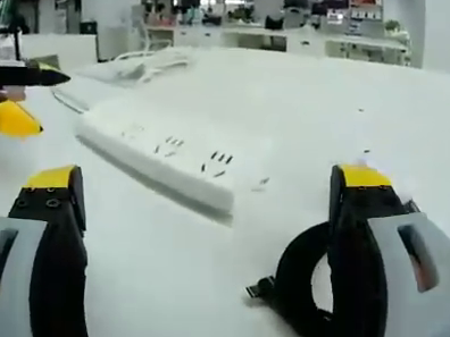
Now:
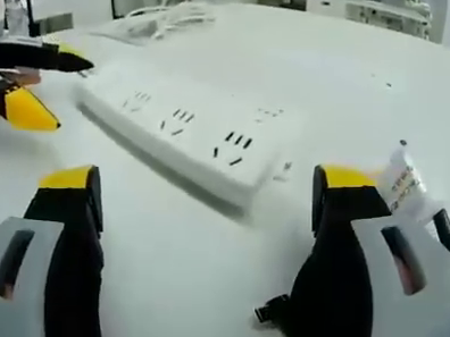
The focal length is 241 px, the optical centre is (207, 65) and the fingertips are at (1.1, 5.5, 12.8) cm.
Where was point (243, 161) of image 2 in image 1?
[225, 174]
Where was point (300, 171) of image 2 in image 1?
[277, 184]
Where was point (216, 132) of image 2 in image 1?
[203, 152]
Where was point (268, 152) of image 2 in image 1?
[247, 168]
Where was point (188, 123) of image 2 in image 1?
[179, 147]
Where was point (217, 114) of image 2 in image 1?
[203, 137]
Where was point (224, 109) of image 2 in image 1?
[208, 134]
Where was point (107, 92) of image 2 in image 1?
[103, 125]
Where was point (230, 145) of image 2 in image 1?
[214, 162]
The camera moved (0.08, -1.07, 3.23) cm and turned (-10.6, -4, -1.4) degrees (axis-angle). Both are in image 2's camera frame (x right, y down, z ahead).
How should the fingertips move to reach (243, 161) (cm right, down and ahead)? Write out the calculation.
Same point in image 1: (225, 174)
Lens distortion: too large to triangulate
Depth ≈ 13.3 cm
Right of the camera ≈ 2.1 cm
Down from the camera ≈ 5.7 cm
From the fingertips = (right, down, depth) − fingertips = (2.1, 5.7, 13.3) − (1.1, 5.5, 12.8) = (1.0, 0.2, 0.5) cm
Would closing now pinch that exact spot? maybe
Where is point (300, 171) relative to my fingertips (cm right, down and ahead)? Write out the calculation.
Same point in image 1: (277, 184)
Lens distortion: large, but it has little effect on this depth
With the camera's turn undone = (277, 184) rotated by (10.6, 4, 1.4) degrees = (288, 136)
Parallax in y = 136 − 171 = -35 px
Pixels from centre = 136 − 65 = 71 px
Depth = (focal length × move down − pixels from centre × move ahead) / parallax = (241 × (-1.07) − 71 × 3.23) / (-35) = (-257.87 − 229.33) / (-35) = -487.2 / (-35) = 13.9 cm
Right of the camera ≈ 6.1 cm
Down from the camera ≈ 7.0 cm
From the fingertips = (right, down, depth) − fingertips = (6.1, 7.0, 13.9) − (1.1, 5.5, 12.8) = (5.0, 1.5, 1.1) cm
Would closing now pinch that exact spot? no
